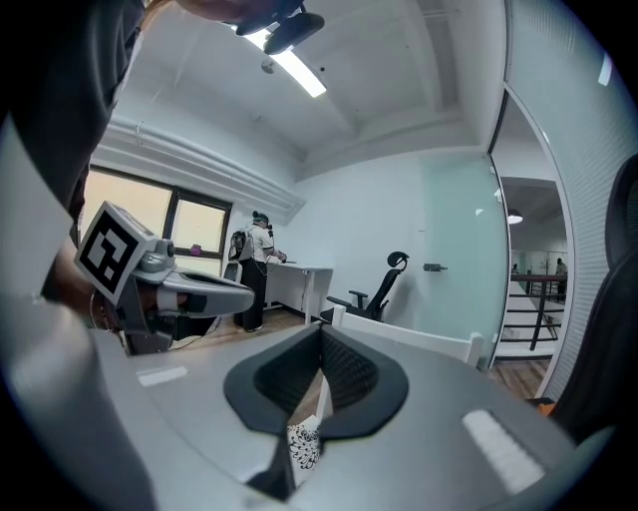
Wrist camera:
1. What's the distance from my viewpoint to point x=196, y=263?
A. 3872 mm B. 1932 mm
B
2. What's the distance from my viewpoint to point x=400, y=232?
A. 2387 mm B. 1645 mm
B
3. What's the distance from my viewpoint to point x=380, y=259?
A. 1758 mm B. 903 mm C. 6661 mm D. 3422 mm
A
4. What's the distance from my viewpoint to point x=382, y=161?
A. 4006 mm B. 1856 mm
B
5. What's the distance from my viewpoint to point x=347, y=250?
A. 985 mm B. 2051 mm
B
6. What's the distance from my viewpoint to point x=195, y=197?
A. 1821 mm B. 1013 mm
A
